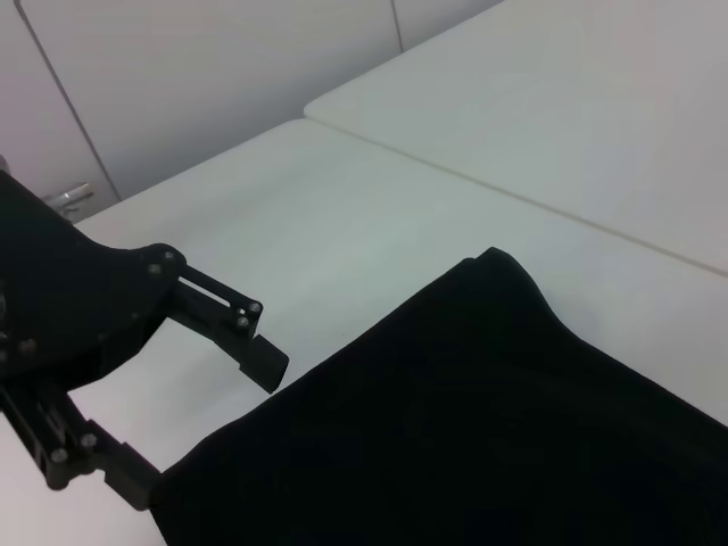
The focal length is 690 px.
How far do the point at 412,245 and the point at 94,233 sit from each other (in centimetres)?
33.0

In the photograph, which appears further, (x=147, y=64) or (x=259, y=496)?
(x=147, y=64)

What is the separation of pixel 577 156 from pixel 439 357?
245 mm

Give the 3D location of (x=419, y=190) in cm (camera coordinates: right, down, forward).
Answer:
(4.0, -7.1, 57.4)

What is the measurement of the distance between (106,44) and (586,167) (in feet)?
1.613

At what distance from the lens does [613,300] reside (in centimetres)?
41.2

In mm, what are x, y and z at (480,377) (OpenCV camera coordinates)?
(61, 56, 383)

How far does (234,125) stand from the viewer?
81.3 centimetres

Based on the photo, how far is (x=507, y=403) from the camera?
0.364 meters

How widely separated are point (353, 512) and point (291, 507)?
0.031 meters

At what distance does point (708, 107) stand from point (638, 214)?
0.525 feet

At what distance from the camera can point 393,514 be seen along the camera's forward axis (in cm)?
32.7

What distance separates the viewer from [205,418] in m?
0.415

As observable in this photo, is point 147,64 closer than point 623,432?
No

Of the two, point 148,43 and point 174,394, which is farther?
point 148,43

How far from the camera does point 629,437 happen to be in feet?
1.084

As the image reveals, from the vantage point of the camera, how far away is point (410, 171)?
0.607 meters

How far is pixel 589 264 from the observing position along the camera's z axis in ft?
1.459

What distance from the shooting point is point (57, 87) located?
705 mm

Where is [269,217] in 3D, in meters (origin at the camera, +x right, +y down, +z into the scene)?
(-0.089, -0.050, 0.601)

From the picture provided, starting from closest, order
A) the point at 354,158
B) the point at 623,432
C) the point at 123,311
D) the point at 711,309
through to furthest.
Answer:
the point at 123,311
the point at 623,432
the point at 711,309
the point at 354,158

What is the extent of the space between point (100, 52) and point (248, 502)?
54.3 centimetres

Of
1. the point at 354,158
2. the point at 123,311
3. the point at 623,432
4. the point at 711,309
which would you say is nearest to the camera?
the point at 123,311
